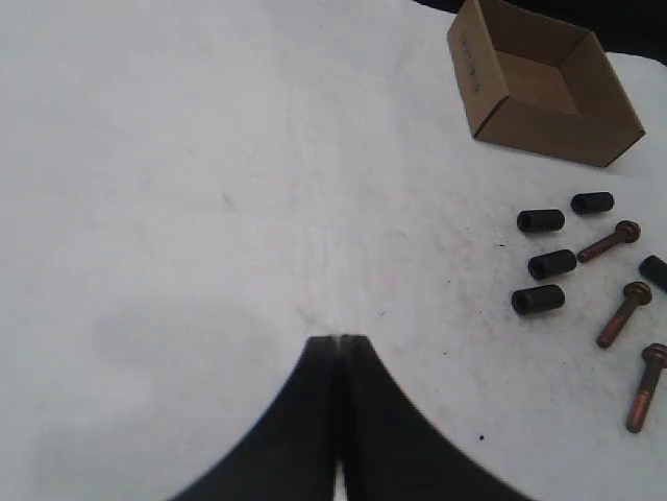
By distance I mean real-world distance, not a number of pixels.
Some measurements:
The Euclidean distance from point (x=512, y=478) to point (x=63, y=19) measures 42.2 cm.
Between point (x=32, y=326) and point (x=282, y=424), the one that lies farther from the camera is point (x=32, y=326).
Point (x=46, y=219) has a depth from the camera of 28.4 cm.
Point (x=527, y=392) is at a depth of 32.5 cm.
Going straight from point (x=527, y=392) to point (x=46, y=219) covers 30.1 cm.
